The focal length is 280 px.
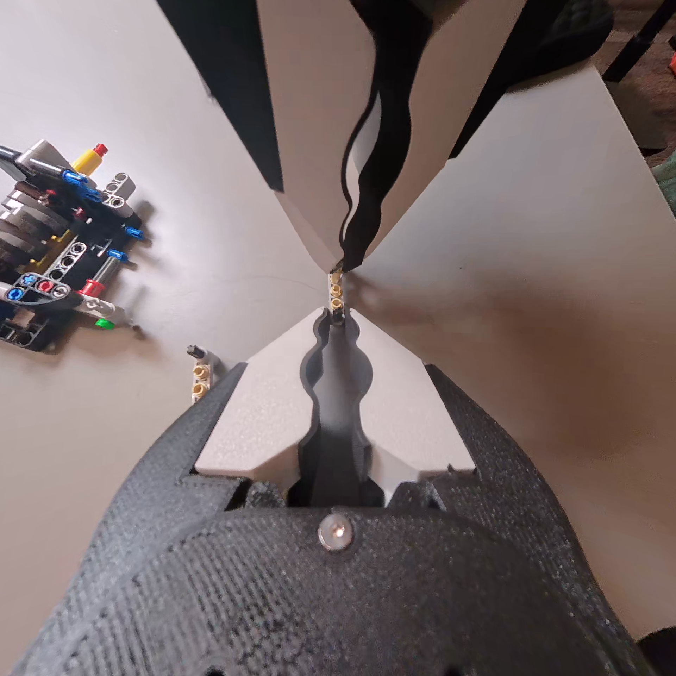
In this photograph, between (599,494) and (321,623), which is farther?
(599,494)

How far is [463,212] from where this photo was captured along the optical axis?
18.6cm

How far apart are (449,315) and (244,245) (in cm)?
12.6

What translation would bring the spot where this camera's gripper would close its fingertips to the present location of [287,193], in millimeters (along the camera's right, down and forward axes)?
(-15, -28, -70)

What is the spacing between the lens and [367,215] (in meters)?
0.11

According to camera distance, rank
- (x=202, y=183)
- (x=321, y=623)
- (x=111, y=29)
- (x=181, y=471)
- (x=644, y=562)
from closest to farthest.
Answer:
(x=321, y=623)
(x=181, y=471)
(x=644, y=562)
(x=202, y=183)
(x=111, y=29)

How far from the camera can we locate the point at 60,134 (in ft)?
0.60

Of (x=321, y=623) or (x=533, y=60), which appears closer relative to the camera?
(x=321, y=623)

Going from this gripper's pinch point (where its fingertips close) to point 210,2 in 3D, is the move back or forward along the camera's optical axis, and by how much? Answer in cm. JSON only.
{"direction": "back", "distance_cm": 10.6}

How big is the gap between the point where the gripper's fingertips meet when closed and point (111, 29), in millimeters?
285

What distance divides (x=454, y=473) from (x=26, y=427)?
184 millimetres

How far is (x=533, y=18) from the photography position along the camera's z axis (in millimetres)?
69

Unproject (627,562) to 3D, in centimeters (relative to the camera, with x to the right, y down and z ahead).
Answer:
(13.3, 10.3, 13.0)

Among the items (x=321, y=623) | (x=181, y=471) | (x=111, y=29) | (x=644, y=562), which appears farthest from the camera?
(x=111, y=29)

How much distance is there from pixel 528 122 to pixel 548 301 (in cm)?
14.9

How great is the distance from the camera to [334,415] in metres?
0.14

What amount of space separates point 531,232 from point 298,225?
0.17 metres

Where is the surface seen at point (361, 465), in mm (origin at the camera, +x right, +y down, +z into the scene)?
(6, 34, 76)

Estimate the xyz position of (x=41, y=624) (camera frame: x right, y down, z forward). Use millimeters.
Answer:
(-116, 112, 111)

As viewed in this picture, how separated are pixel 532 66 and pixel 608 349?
22.5cm

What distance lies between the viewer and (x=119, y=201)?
15.4cm

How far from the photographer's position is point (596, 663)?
0.123 ft

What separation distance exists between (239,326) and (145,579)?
0.391 ft

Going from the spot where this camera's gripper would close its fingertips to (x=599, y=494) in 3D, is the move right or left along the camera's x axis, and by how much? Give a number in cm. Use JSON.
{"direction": "right", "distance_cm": 12.8}

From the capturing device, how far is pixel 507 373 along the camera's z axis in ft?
0.51

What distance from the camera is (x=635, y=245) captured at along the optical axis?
0.609ft

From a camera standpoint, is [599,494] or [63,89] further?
[63,89]
